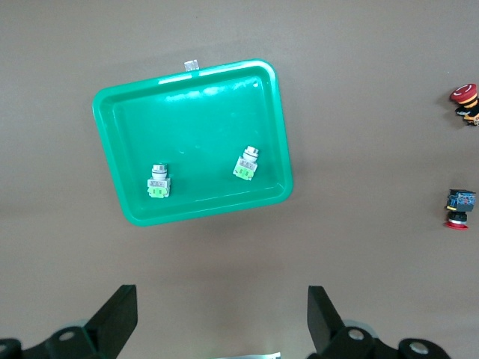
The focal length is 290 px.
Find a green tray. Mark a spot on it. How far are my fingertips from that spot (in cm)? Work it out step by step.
Where the fingertips would meet: at (223, 292), depth ~ 16.4 cm
Green tray: at (191, 121), depth ~ 54.6 cm
Ahead = object depth - fingertip depth = 54.6 - 16.4 = 38.2 cm
Right of the fingertips ~ -8.3 cm
Down from the fingertips ~ -17.8 cm
Distance = sqrt(ahead**2 + right**2 + down**2) = sqrt(38.2**2 + (-8.3)**2 + (-17.8)**2) = 43.0 cm
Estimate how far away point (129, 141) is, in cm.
55.3
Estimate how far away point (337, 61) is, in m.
0.523
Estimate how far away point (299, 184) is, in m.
0.578
